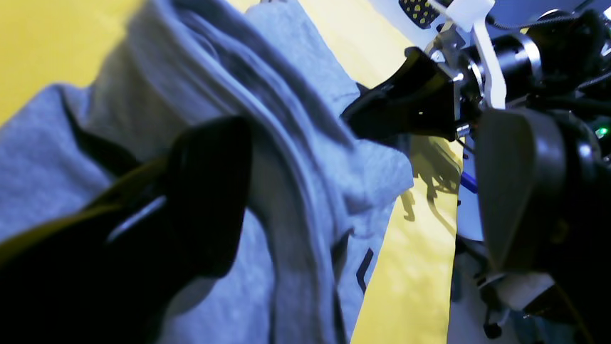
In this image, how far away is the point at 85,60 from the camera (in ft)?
0.735

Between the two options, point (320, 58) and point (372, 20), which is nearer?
point (320, 58)

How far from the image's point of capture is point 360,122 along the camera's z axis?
0.310 metres

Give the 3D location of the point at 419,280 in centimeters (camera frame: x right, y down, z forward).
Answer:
(9.0, 8.6, 29.7)

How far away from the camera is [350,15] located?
51.0 centimetres

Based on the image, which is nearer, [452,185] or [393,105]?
[393,105]

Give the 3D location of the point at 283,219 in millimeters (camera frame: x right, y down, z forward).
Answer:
(-10, 24, 201)

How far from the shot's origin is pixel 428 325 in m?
0.274

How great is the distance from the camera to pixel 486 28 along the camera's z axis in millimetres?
271

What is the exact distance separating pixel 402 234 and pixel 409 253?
1.7 centimetres

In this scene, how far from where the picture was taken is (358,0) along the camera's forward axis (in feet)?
1.852

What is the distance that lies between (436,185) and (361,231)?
162mm

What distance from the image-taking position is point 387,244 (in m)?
0.298

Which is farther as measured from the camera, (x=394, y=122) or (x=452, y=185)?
(x=452, y=185)

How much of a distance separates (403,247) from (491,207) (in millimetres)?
230

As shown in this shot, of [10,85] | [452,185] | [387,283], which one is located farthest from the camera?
[452,185]

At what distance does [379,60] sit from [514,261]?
448 mm

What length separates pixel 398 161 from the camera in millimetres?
320

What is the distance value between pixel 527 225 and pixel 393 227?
248mm

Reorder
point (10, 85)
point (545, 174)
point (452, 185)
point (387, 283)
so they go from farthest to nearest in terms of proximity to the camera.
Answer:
point (452, 185) > point (387, 283) > point (10, 85) > point (545, 174)

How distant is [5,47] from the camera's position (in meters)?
0.201

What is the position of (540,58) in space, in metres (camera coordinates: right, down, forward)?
(0.190, -0.092, 0.284)
